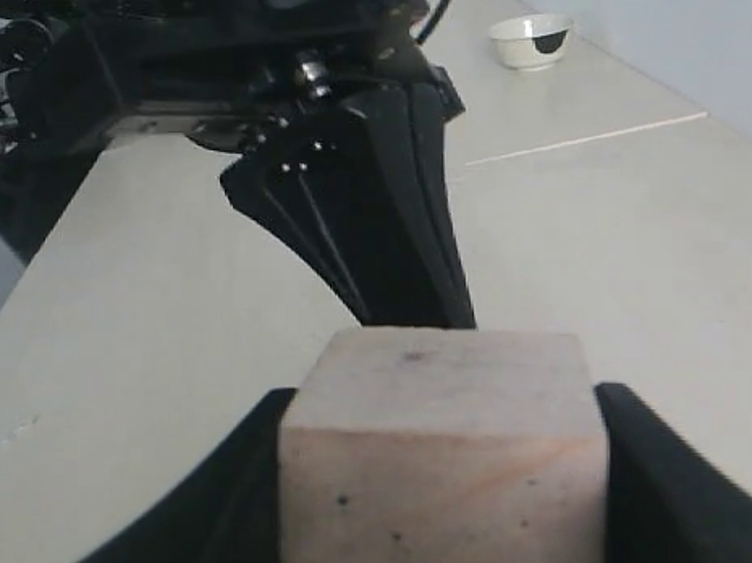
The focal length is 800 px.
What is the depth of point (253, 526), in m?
0.08
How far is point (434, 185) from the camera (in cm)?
21.2
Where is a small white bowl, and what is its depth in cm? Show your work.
Location: (531, 38)
Endpoints: (495, 47), (566, 38)
Size in the image = √((566 - 495)² + (47 - 38)²) = 72 px
Physical size ≈ 9.8 cm
Distance from the camera = focal length × physical size / size in the image = 800 × 9.8 / 72 = 108.9 cm
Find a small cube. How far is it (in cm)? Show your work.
Location: (437, 489)
Endpoints: (280, 484), (605, 484)
Size in the image = 605 - 280 = 325 px
Physical size ≈ 3.7 cm
Distance from the camera = focal length × physical size / size in the image = 800 × 3.7 / 325 = 9.1 cm
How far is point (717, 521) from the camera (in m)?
0.07
